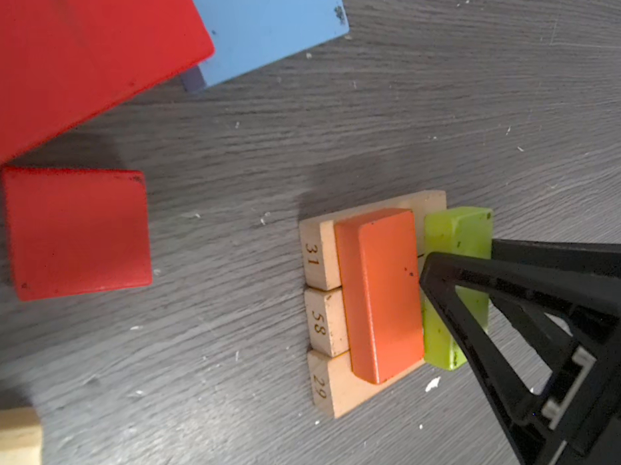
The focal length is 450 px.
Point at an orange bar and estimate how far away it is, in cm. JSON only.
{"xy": [378, 235], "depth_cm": 16.2}
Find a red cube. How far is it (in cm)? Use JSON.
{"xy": [76, 212], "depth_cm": 11.0}
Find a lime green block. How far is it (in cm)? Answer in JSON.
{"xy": [459, 229], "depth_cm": 17.1}
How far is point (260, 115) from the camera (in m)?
0.16
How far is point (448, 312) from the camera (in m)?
0.16
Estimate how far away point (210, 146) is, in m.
0.14
